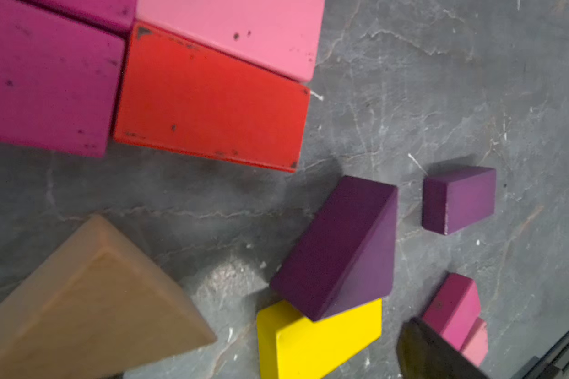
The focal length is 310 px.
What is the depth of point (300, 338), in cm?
11.9
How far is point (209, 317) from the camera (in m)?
0.11
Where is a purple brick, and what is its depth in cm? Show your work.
Location: (333, 275)
Edges: (308, 318), (397, 189)
Size in the image = sqrt((397 - 308)^2 + (318 - 189)^2) = 157 px
Physical size: about 5.6 cm
Distance from the camera = focal length * physical size / size in the image = 310 * 5.6 / 157 = 11.1 cm
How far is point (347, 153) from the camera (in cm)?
14.4
